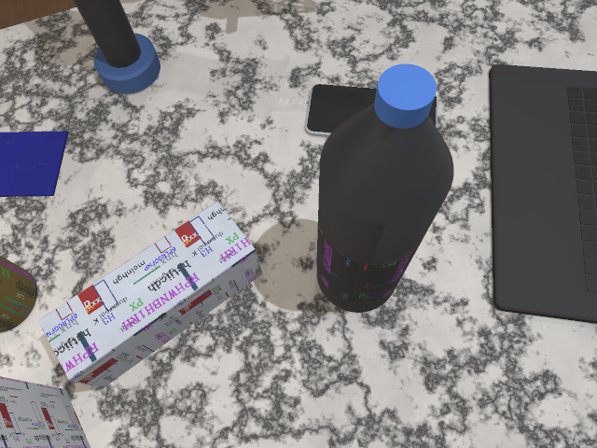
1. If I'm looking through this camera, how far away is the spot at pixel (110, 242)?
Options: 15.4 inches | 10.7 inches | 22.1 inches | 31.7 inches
22.1 inches
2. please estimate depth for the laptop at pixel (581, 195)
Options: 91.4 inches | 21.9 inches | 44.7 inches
21.9 inches
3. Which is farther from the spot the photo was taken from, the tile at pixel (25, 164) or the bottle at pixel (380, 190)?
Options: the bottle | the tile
the tile
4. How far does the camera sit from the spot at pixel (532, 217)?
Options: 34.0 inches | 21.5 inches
21.5 inches
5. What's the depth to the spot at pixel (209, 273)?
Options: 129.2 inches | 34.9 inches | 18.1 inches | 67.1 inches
18.1 inches
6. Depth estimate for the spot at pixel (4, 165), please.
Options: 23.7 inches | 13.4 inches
23.7 inches
